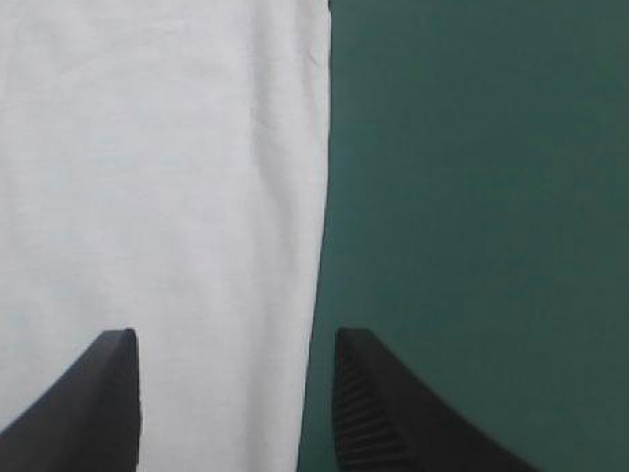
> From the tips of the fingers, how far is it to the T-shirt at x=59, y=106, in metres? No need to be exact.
0.22
